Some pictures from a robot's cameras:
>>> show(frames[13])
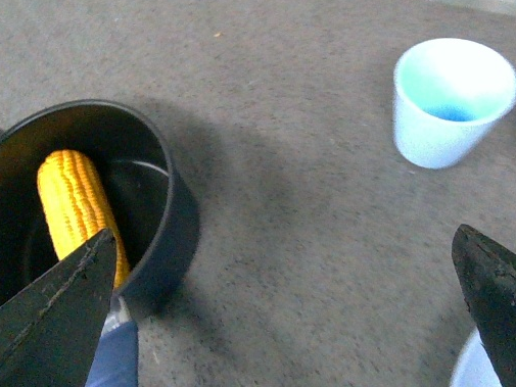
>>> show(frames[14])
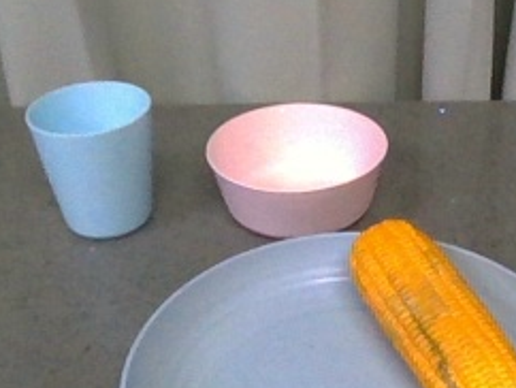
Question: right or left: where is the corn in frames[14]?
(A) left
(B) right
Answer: (B) right

